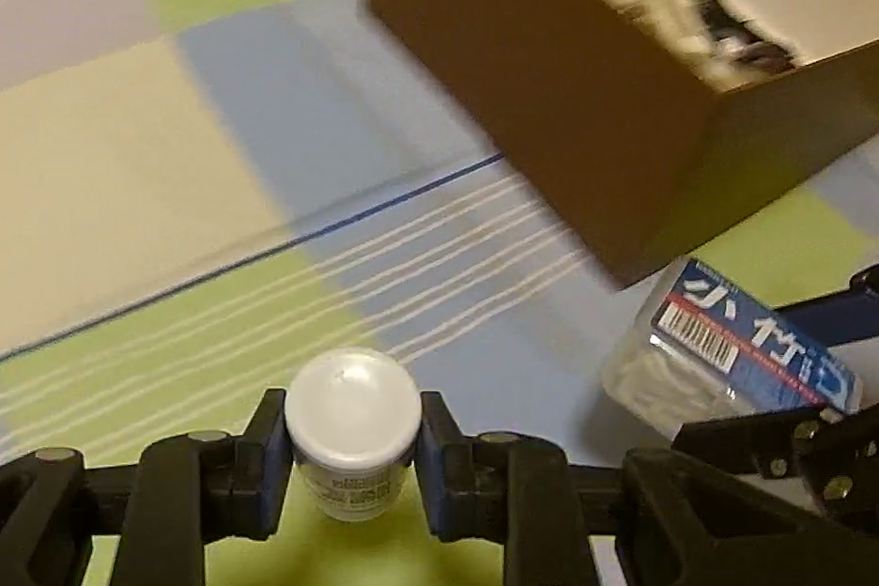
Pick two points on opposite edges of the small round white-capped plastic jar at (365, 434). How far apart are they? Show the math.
Actual span ≈ 2.4 cm
Edge pixels: (289, 434), (417, 434)
Span in pixels = 417 - 289 = 128 px
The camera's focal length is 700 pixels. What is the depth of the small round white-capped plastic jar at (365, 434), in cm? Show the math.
Depth = focal length × actual span / span in pixels = 700 × 2.4 / 128 = 13.1 cm
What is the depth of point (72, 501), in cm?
8.7
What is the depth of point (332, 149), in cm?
34.6
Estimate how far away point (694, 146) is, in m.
0.236
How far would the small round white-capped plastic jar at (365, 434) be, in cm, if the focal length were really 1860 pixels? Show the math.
Depth = focal length × actual span / span in pixels = 1860 × 2.4 / 128 = 34.9 cm
